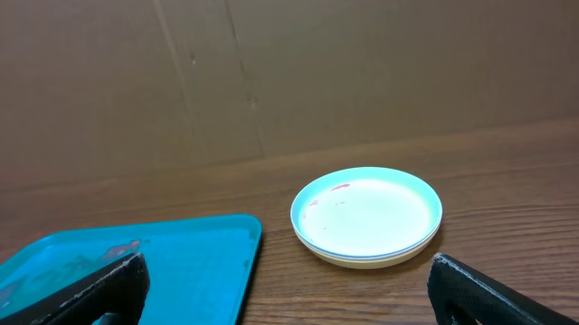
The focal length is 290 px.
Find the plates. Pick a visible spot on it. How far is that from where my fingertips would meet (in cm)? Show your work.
Where the fingertips would meet: at (286, 268), depth ≈ 9.5 cm
Plates: at (366, 215), depth ≈ 38.8 cm
Forward = object depth − fingertip depth = 38.8 − 9.5 = 29.3 cm
Right of the fingertips ≈ 10.6 cm
Down from the fingertips ≈ 3.7 cm
Straight-line distance = √(forward² + right² + down²) = √(29.3² + 10.6² + 3.7²) = 31.4 cm
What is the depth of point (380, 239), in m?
0.345
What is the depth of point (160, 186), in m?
0.632
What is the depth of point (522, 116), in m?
0.543
